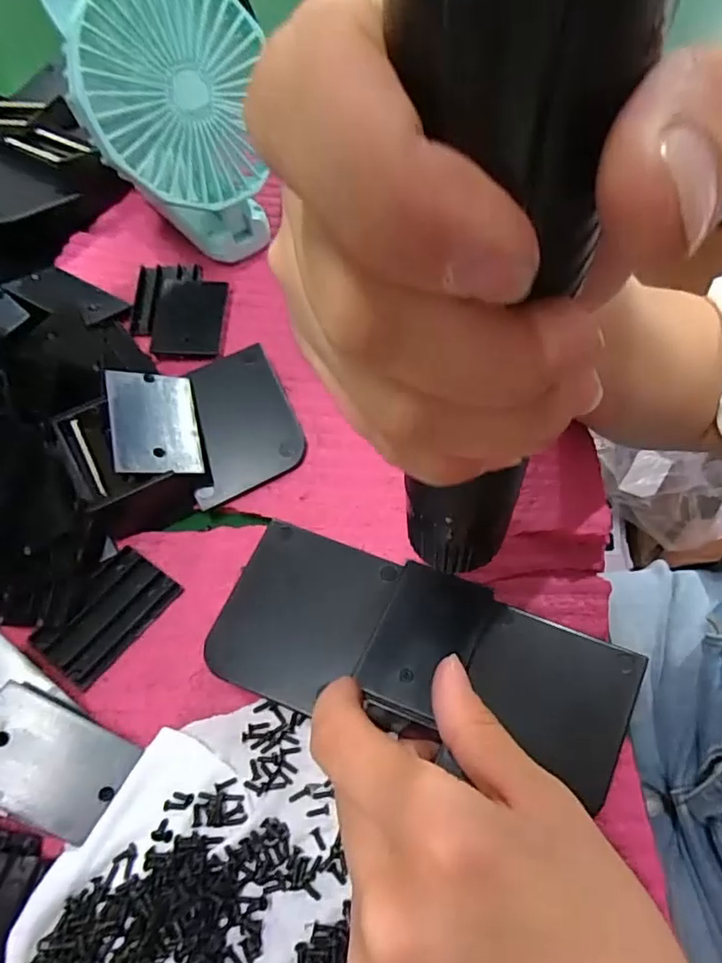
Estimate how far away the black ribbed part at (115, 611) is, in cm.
24.8
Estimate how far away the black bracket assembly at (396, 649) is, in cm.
22.1
